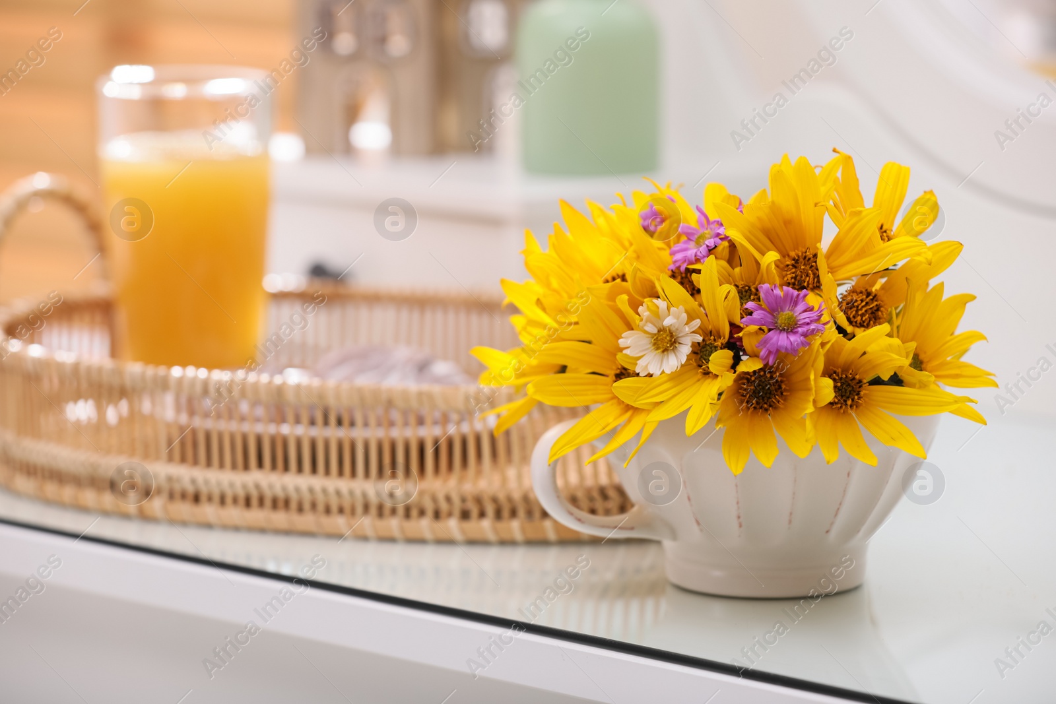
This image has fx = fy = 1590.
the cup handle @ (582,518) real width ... 1.5 inches
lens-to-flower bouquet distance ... 20.1 inches
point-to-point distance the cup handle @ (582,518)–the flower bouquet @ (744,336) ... 3.7 inches
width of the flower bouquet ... 6.3 inches
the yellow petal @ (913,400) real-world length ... 1.3 inches
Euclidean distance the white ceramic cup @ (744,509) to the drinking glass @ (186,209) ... 14.6 inches
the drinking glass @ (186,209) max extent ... 5.8 inches
